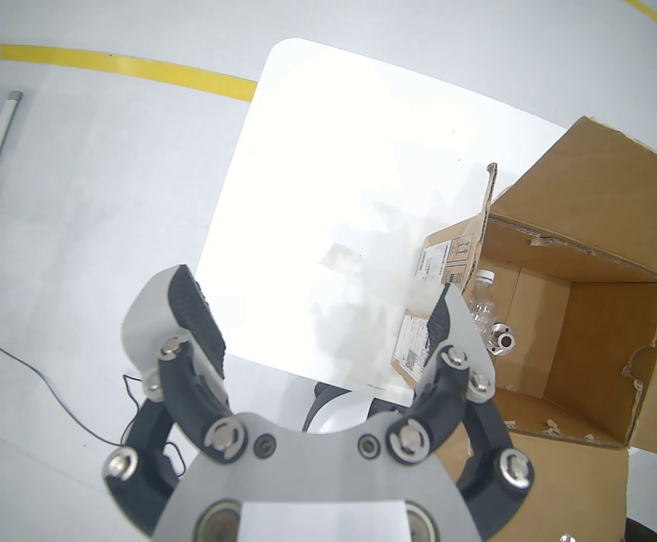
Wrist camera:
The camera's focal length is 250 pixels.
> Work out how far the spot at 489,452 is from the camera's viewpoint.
about 7.1 centimeters
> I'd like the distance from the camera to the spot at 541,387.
about 42.6 centimeters
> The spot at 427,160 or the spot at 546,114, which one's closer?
the spot at 427,160
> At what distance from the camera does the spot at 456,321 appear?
about 10.0 centimeters
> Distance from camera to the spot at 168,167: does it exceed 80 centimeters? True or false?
true
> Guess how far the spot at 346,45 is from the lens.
about 105.7 centimeters
